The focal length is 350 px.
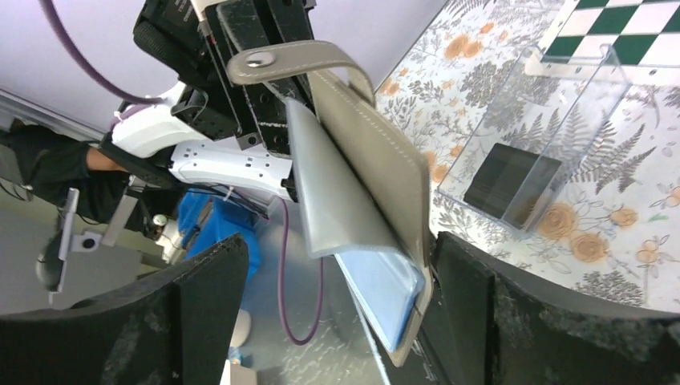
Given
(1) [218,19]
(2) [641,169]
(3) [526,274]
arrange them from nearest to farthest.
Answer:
(3) [526,274]
(1) [218,19]
(2) [641,169]

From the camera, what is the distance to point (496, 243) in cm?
39.4

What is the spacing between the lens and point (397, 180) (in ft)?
0.372

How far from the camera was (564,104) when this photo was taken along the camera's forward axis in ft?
1.304

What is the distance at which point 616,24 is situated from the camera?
386 millimetres

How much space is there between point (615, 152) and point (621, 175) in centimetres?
2.6

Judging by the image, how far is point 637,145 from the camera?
1.069ft

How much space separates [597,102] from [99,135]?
0.836 m

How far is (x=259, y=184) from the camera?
1.723 feet

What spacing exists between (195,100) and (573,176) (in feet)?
1.309

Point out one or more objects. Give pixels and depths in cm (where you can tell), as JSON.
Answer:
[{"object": "black credit card", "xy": [513, 184]}, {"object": "wallet", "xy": [369, 160], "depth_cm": 12.9}, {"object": "clear card holder", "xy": [553, 96]}]

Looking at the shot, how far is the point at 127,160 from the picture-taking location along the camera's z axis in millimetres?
501

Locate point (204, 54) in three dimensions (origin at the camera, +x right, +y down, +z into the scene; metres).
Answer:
(-0.115, -0.117, 0.285)

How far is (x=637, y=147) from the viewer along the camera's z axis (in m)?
0.325

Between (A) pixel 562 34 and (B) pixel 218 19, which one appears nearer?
(B) pixel 218 19

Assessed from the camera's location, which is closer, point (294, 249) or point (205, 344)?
point (205, 344)

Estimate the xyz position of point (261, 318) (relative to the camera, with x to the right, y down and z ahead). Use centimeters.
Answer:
(-16.9, 25.2, 71.6)

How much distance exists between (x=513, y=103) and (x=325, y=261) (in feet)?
1.280
